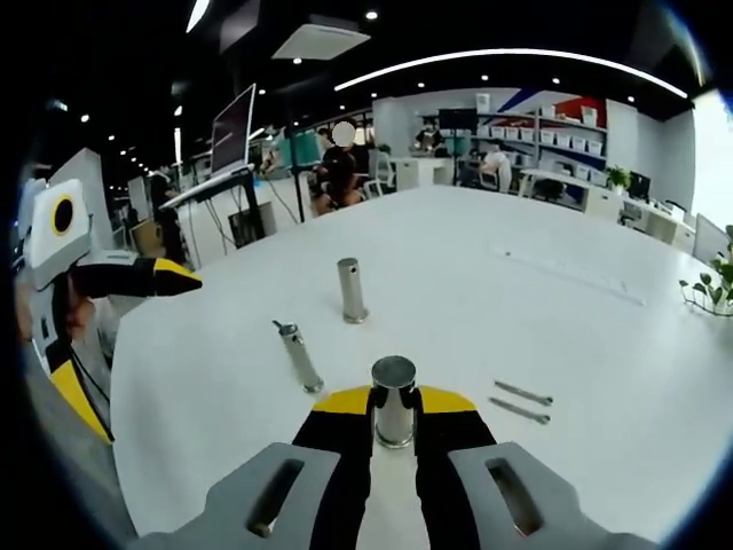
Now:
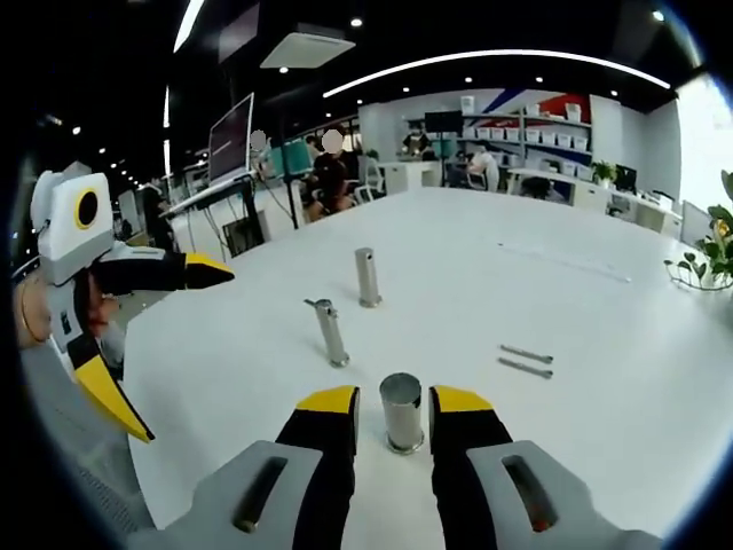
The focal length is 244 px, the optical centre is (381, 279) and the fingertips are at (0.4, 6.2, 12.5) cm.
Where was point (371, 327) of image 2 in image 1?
[354, 345]
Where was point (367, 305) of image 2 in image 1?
[351, 320]
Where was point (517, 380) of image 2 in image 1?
[510, 423]
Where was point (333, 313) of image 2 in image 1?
[299, 340]
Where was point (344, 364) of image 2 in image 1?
[317, 390]
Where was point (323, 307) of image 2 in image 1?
[288, 334]
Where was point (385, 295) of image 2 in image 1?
[372, 309]
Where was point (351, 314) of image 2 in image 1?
[333, 331]
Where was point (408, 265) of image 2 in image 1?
[402, 274]
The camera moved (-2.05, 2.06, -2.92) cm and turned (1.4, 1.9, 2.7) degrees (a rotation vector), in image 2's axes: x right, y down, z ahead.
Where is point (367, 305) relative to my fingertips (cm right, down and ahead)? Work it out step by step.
Same point in image 1: (351, 320)
Lens distortion: small
Corrected for the turn = (351, 320) rotated by (-1.4, -1.9, -2.7) degrees = (345, 328)
Disparity in y = 328 − 305 = 23 px
Pixels from centre = 328 − 279 = 49 px
Depth = (focal length × move down − pixels from centre × move ahead) ÷ disparity = (244 × 2.06 − 49 × (-2.92)) ÷ 23 = (502.64 − (-143.08)) ÷ 23 = 645.72 ÷ 23 = 28.1 cm
Right of the camera = (x − centre x) × depth ÷ focal length = (367 − 381) × 28.1 ÷ 244 = -1.6 cm
Down from the camera = (y − centre y) × depth ÷ focal length = (305 − 279) × 28.1 ÷ 244 = 3.0 cm
Offset = (right, down, depth) − fingertips = (-1.6, 3.0, 28.1) − (0.4, 6.2, 12.5) = (-2.0, -3.2, 15.6) cm
Between the fingers? no
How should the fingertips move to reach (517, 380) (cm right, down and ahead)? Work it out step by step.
Same point in image 1: (510, 423)
Lens distortion: too large to triangulate
Depth by eye ≈ 16.1 cm
Right of the camera ≈ 10.9 cm
Down from the camera ≈ 8.1 cm
Offset = (right, down, depth) − fingertips = (10.9, 8.1, 16.1) − (0.4, 6.2, 12.5) = (10.5, 1.9, 3.6) cm
Between the fingers? no
